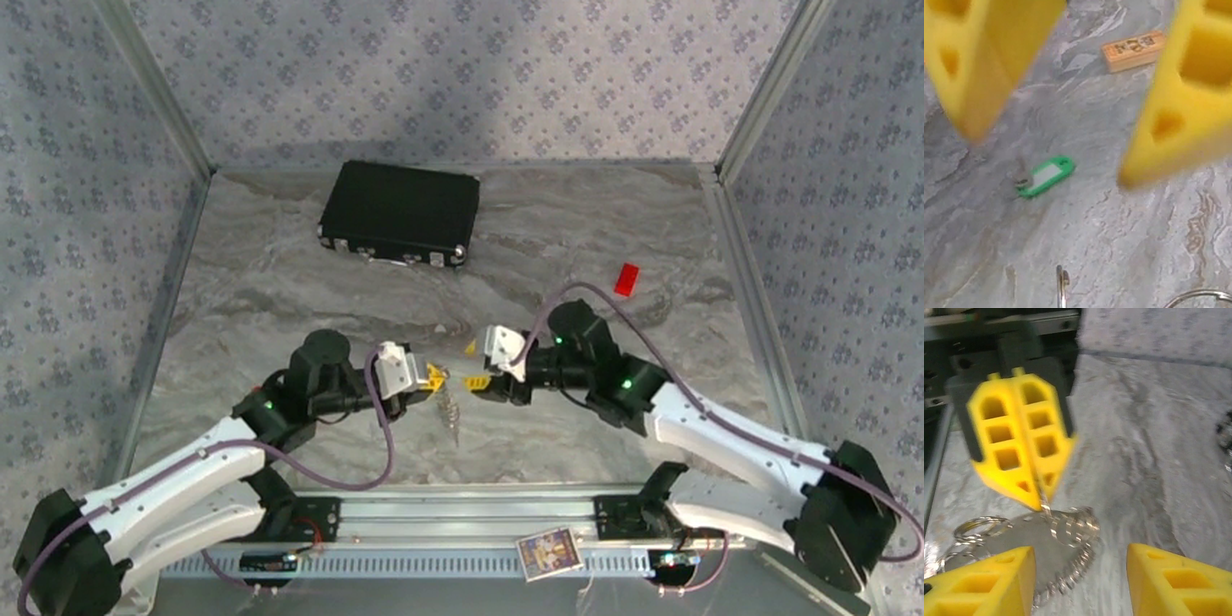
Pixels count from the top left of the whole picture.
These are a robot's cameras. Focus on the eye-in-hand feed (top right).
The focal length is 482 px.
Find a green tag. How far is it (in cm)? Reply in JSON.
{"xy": [1048, 175], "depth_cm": 36.2}
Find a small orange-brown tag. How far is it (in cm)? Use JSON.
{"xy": [1134, 49], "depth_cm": 43.6}
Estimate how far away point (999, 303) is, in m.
0.297
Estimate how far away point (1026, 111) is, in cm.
42.1
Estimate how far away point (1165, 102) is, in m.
0.089
